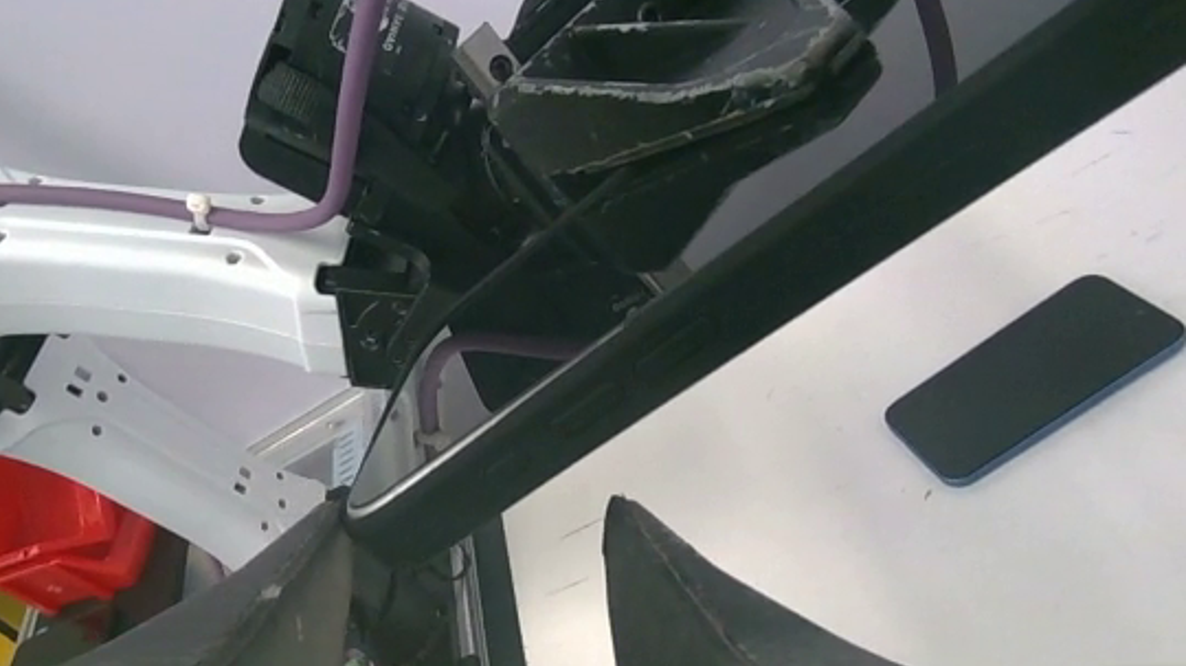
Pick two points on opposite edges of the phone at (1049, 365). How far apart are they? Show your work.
True size ≈ 14.6 cm
Endpoints: (916, 454), (1145, 302)
Size in pixels = √((1145 − 916)² + (454 − 302)²) = 275 px
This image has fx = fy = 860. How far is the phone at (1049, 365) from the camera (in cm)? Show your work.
Distance = focal length × true size / size in pixels = 860 × 14.6 / 275 = 45.7 cm
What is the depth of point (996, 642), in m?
0.427
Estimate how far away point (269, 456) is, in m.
0.897
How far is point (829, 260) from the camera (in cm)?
9.5
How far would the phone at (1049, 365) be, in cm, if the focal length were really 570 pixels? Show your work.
Distance = focal length × true size / size in pixels = 570 × 14.6 / 275 = 30.3 cm
